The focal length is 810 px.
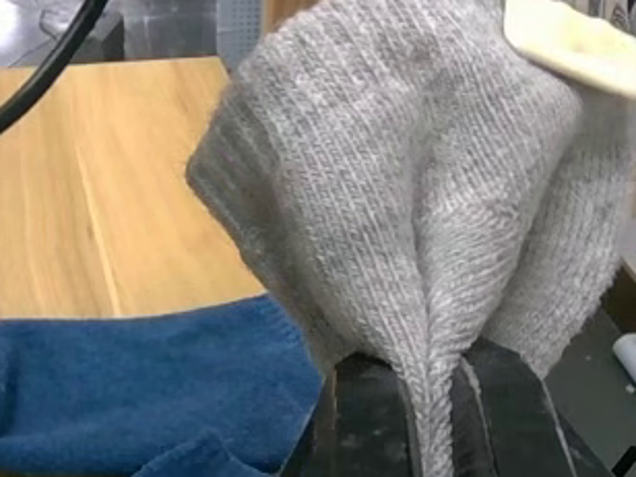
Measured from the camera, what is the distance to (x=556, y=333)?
10.5cm

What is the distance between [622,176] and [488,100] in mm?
30

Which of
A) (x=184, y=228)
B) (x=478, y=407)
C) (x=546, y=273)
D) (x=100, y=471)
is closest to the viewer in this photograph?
(x=478, y=407)

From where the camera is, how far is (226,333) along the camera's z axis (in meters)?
0.346

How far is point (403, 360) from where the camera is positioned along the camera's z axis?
0.278ft

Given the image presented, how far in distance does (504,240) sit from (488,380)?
0.066 ft

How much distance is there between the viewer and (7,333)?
31.7 cm

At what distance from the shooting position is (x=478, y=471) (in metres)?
0.072

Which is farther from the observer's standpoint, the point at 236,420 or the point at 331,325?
the point at 236,420

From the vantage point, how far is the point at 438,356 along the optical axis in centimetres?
8.6

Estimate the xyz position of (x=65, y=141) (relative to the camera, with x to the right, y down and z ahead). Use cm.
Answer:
(-13.7, -5.2, 44.6)

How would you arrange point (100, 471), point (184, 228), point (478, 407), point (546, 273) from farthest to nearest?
point (184, 228) > point (100, 471) > point (546, 273) > point (478, 407)

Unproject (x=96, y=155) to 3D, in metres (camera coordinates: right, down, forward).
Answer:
(-0.118, -0.044, 0.438)

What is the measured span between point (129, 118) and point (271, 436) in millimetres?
235

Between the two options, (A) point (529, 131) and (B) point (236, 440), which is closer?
(A) point (529, 131)

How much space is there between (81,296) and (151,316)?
0.037 meters

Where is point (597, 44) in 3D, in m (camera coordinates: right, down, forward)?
(0.038, -0.026, 0.110)

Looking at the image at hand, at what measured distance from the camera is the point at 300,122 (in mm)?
90

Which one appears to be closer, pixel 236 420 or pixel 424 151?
pixel 424 151

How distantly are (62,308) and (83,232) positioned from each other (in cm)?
5.1

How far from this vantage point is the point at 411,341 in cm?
8.5

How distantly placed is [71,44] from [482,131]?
14.7 cm

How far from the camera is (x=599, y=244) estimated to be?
11.0 cm
